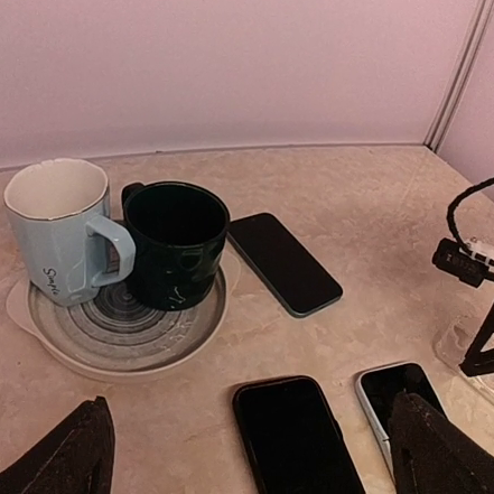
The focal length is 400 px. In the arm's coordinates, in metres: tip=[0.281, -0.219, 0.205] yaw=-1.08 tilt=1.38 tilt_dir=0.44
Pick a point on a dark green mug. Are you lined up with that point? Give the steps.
Dark green mug: pixel (175, 220)
Spot straight below the gripper: below the image
Offset right in the image ≈ -0.039 m
Offset up in the image ≈ 0.253 m
Image right, in the arm's axes = (cos(yaw), sin(yaw)) = (cos(-1.08), sin(-1.08)) = (0.471, -0.882)
Image up, in the arm's axes = (-sin(yaw), cos(yaw)) = (0.882, 0.471)
Move = offset right × image right + offset up × image up = -0.039 × (0.471, -0.882) + 0.253 × (0.882, 0.471) = (0.205, 0.154) m
New position = tip + move = (0.281, -0.219) + (0.205, 0.154) = (0.486, -0.065) m
Length of the move = √(0.205² + 0.154²) = 0.256 m
Lined up (within 0.02 m)? 0.256 ≥ 0.02, so no
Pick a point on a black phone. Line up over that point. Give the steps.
Black phone: pixel (292, 438)
Spot straight below the gripper: below the image
Offset right in the image ≈ 0.073 m
Offset up in the image ≈ 0.073 m
Image right, in the arm's axes = (cos(yaw), sin(yaw)) = (cos(-1.08), sin(-1.08)) = (0.471, -0.882)
Image up, in the arm's axes = (-sin(yaw), cos(yaw)) = (0.882, 0.471)
Move = offset right × image right + offset up × image up = 0.073 × (0.471, -0.882) + 0.073 × (0.882, 0.471) = (0.099, -0.030) m
New position = tip + move = (0.281, -0.219) + (0.099, -0.030) = (0.380, -0.249) m
Length of the move = √(0.099² + (-0.030)²) = 0.103 m
Already lined up (within 0.02 m)? 0.103 ≥ 0.02, so no
